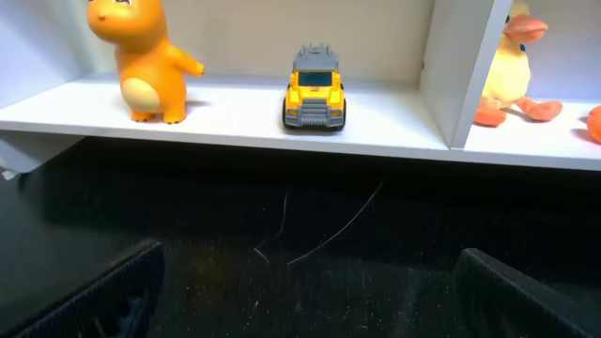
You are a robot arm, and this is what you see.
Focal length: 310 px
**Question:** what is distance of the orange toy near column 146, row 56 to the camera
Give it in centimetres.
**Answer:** 29.0 centimetres

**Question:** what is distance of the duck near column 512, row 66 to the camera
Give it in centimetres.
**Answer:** 31.6 centimetres

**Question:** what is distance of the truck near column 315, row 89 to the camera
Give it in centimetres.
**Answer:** 28.3 centimetres

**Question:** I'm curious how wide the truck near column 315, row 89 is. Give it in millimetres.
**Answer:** 52 millimetres

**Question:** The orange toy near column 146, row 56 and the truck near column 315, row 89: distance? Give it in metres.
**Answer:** 0.165 metres

